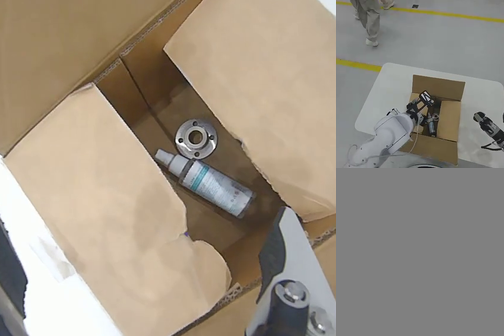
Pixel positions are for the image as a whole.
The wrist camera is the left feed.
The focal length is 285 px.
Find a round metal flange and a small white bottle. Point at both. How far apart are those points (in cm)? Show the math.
Round metal flange: pixel (196, 136), depth ≈ 39.6 cm
Small white bottle: pixel (206, 183), depth ≈ 36.1 cm
Offset in the image plane ≈ 6.7 cm
Depth offset = 39.6 - 36.1 = 3.5 cm
Total distance = √(offset in the image plane² + depth offset²) = √(6.7² + 3.5²) = 7.6 cm
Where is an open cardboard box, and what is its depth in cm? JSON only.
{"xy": [300, 101], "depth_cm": 23.8}
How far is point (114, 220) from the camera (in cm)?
26.0
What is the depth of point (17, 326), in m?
0.09
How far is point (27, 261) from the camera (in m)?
0.46
